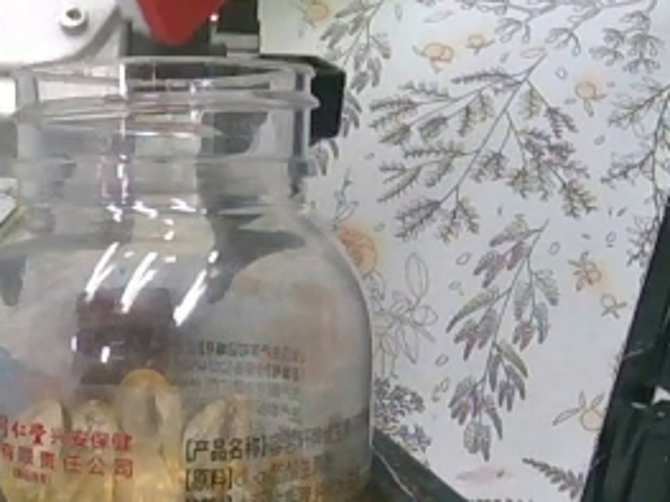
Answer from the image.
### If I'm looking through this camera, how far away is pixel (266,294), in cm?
10.5 cm.

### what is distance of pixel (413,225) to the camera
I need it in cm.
42.9 cm.

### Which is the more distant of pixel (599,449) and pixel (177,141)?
Pixel (599,449).

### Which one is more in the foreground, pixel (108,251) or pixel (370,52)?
Pixel (108,251).

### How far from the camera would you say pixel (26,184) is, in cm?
10.6 cm.

